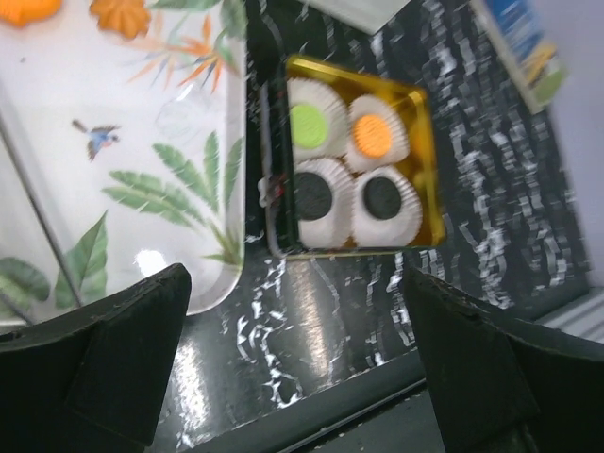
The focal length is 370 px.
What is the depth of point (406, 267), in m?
0.408
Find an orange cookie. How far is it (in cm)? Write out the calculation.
Pixel: (126, 18)
Edge pixels: (99, 19), (150, 19)
Apparent size = 150 - 99 = 51 px
Physical size ~ 3.8 cm
Distance = focal length * physical size / apparent size = 370 * 3.8 / 51 = 27.6 cm
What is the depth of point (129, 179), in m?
0.276
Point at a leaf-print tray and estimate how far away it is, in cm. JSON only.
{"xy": [126, 129], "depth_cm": 28.0}
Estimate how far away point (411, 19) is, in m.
0.484
